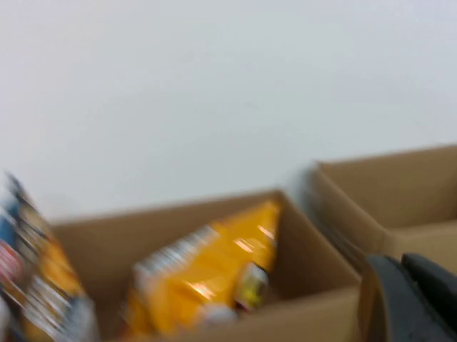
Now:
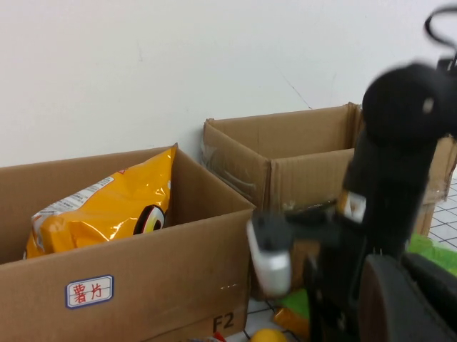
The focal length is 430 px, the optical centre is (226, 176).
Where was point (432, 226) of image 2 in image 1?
out of view
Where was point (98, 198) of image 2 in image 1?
[200, 255]
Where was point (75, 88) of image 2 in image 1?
[180, 134]
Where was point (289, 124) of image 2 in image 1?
[403, 163]
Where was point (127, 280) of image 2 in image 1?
out of view
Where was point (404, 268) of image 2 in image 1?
on the gripper
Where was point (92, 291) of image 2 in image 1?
out of view
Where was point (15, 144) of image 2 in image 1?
[123, 188]
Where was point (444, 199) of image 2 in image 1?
out of view
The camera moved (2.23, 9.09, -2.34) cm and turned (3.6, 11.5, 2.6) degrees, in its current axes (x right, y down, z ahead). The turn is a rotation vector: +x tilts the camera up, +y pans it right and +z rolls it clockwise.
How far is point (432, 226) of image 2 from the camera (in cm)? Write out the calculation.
Match in image 1: out of view, so can't triangulate
Depth ≈ 75.2 cm
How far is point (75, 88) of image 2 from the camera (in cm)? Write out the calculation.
Match in image 1: (180, 134)
Lens distortion: small
Corrected for the turn = (180, 134) rotated by (-3.6, -11.5, -2.6) degrees = (89, 164)
Parallax in y = 164 - 88 = 76 px
Pixels from centre = 164 - 176 = -12 px
Depth = (focal length × move down - pixels from centre × move ahead) / parallax = (430 × 9.09 - (-12) × (-2.34)) / 76 = (3908.7 - 28.08) / 76 = 3880.62 / 76 = 51.1 cm
